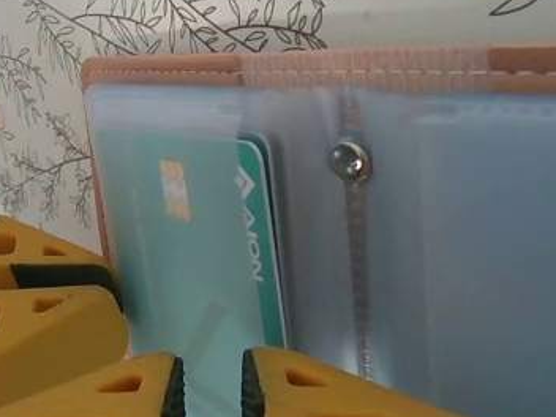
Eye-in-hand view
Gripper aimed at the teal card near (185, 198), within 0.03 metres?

Yes.

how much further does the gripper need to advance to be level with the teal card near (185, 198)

3.2 centimetres.

